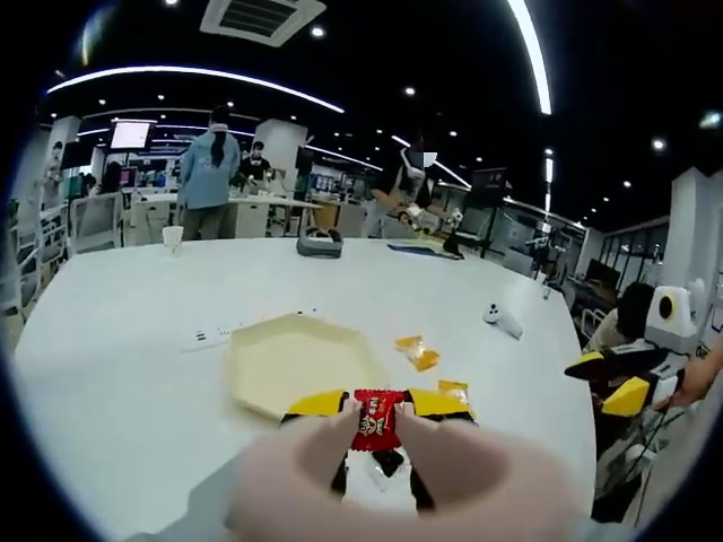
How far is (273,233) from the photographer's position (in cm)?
394.8

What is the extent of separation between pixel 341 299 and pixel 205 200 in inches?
69.07

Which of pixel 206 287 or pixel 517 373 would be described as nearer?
pixel 517 373

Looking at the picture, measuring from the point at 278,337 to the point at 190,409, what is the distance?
0.182 meters

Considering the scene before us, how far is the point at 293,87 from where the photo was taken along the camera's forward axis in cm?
265.7

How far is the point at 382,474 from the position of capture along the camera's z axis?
177 millimetres

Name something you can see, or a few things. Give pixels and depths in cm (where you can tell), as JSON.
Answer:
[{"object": "dark ceiling", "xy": [407, 45]}, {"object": "red snack packet", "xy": [376, 419], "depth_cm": 10.6}]

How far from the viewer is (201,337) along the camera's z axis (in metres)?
0.296

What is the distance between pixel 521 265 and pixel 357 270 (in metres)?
4.891

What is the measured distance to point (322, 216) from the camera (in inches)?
175.57

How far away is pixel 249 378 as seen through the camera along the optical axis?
25.1 cm

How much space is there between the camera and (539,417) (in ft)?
0.863

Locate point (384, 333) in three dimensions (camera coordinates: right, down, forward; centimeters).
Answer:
(2.9, 10.6, 44.6)

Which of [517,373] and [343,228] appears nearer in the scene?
[517,373]

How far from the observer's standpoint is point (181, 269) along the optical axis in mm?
474

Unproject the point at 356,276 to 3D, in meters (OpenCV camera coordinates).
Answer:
(-0.039, -0.006, 0.724)

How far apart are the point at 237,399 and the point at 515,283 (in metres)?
1.374

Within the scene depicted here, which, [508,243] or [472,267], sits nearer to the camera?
[472,267]
